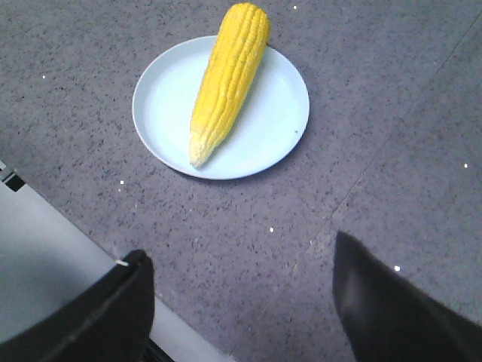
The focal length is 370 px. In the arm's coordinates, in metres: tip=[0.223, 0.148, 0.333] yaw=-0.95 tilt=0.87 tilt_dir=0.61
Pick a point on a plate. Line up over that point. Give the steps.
Plate: at (269, 124)
Going straight down, the gripper lands at: (243, 341)
Error right in the picture ≈ 0.031 m
Error up in the picture ≈ 0.209 m
Picture right, in the arm's axes = (cos(yaw), sin(yaw)) = (cos(-0.95), sin(-0.95)) = (0.582, -0.813)
Picture up, in the arm's axes = (-sin(yaw), cos(yaw)) = (0.813, 0.582)
Move = error right · picture right + error up · picture up = 0.031 · (0.582, -0.813) + 0.209 · (0.813, 0.582) = (0.188, 0.096) m
Target = tip + move = (0.223, 0.148) + (0.188, 0.096) = (0.411, 0.244) m
Distance to move = √(0.188² + 0.096²) = 0.211 m
Lined up before the move (within 0.02 m)? 0.211 ≥ 0.02, so no
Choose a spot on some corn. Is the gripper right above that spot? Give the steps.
Corn: at (236, 54)
Going straight down, the gripper lands at: (243, 341)
Error right in the picture ≈ -0.003 m
Error up in the picture ≈ 0.252 m
Picture right, in the arm's axes = (cos(yaw), sin(yaw)) = (cos(-0.95), sin(-0.95)) = (0.582, -0.813)
Picture up, in the arm's axes = (-sin(yaw), cos(yaw)) = (0.813, 0.582)
Move = error right · picture right + error up · picture up = -0.003 · (0.582, -0.813) + 0.252 · (0.813, 0.582) = (0.203, 0.149) m
Target = tip + move = (0.223, 0.148) + (0.203, 0.149) = (0.426, 0.297) m
Distance to move = √(0.203² + 0.149²) = 0.252 m
Lined up (within 0.02 m)? 0.252 ≥ 0.02, so no
